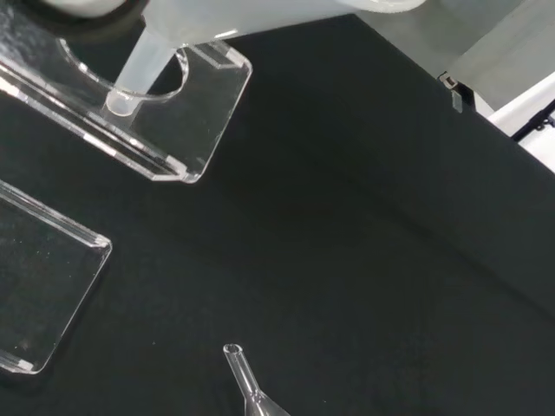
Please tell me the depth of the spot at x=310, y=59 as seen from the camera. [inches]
25 in
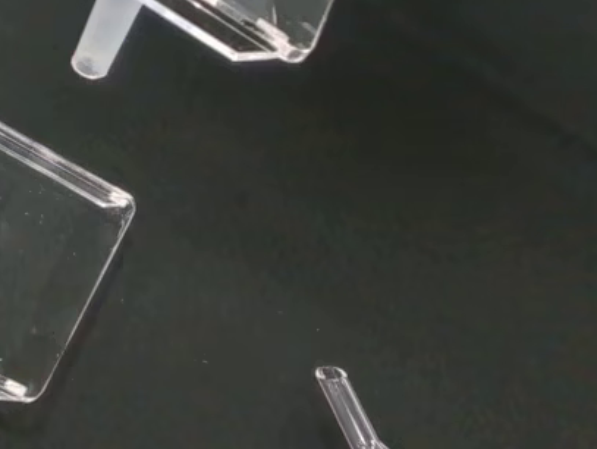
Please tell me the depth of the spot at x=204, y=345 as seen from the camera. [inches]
14 in
